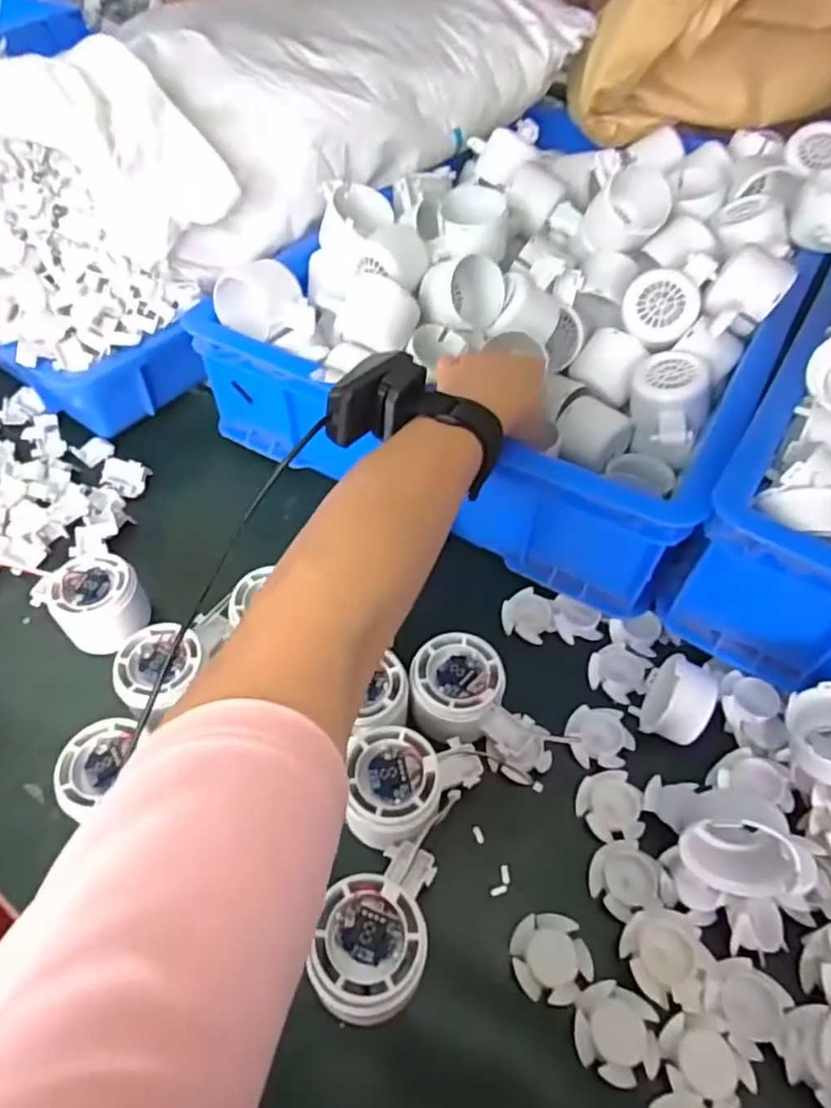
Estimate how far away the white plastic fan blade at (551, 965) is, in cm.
34.6
